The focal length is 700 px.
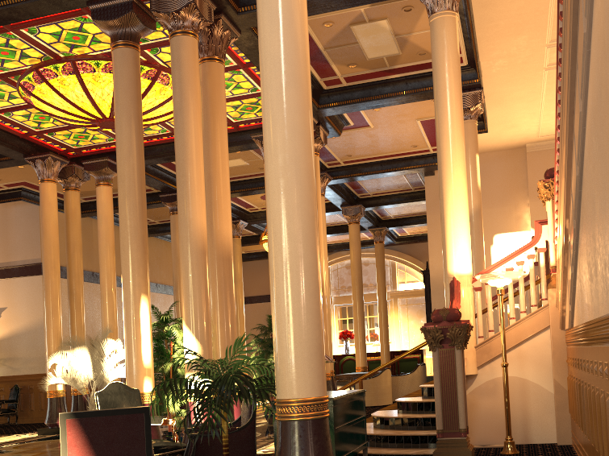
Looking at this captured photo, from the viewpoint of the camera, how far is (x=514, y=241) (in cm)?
1803

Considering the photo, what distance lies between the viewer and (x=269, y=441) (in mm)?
10202

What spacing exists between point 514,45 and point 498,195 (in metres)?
6.47

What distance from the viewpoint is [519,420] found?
8173 mm

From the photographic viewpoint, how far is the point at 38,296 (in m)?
19.2

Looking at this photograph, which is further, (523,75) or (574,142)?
(523,75)

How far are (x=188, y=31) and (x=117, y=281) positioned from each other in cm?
1483

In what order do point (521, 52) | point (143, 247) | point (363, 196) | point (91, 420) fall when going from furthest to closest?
point (363, 196) → point (521, 52) → point (143, 247) → point (91, 420)

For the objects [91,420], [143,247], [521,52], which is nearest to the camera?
[91,420]

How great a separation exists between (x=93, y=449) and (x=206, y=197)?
5217 millimetres

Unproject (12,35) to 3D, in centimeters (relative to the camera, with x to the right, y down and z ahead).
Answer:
(-426, -273, 1092)

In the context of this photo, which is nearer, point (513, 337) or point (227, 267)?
point (513, 337)

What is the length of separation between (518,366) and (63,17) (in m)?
7.79

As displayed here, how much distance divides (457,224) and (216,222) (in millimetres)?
3212

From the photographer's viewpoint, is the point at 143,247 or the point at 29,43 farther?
the point at 29,43

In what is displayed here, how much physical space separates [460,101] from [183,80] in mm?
3457

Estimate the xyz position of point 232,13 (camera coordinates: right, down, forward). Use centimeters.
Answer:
(-98, -282, 1001)

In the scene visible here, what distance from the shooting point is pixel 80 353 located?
583 inches

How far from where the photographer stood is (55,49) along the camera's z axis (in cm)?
1141

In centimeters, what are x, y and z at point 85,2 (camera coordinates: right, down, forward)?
(-278, -280, 953)

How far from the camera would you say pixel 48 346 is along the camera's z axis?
14.7 meters

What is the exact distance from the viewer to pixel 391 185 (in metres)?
21.0

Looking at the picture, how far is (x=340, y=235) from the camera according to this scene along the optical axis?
28647 millimetres
